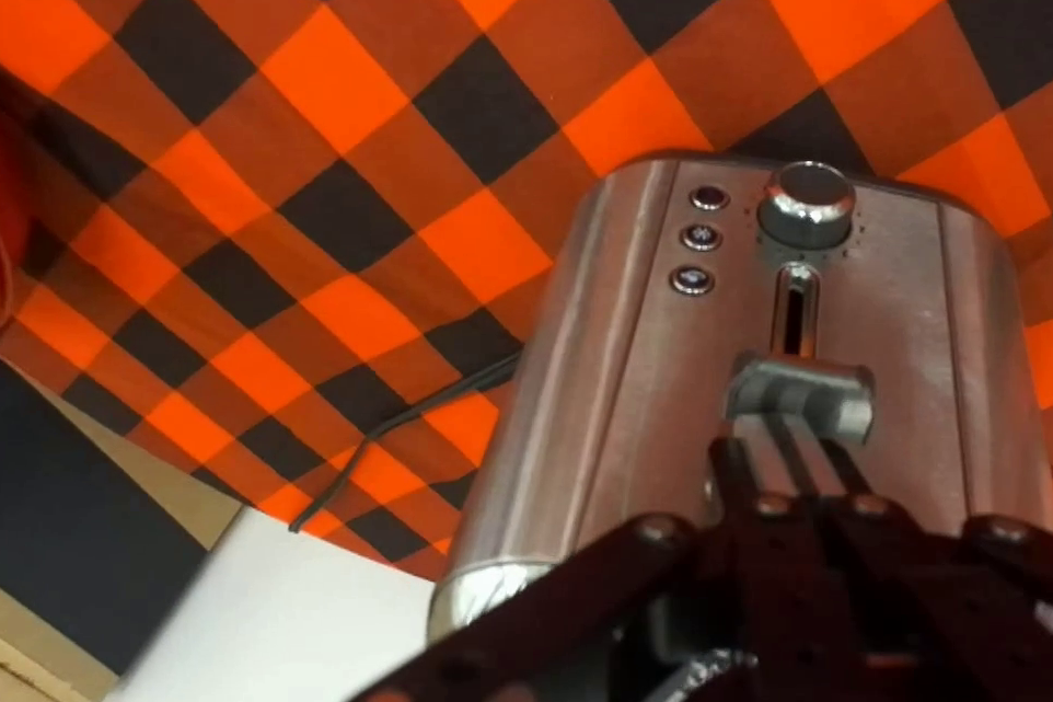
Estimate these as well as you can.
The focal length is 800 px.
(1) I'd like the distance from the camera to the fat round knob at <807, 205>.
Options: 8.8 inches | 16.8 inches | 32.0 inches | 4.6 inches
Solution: 8.8 inches
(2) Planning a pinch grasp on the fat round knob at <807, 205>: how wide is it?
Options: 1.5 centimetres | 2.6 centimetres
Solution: 2.6 centimetres
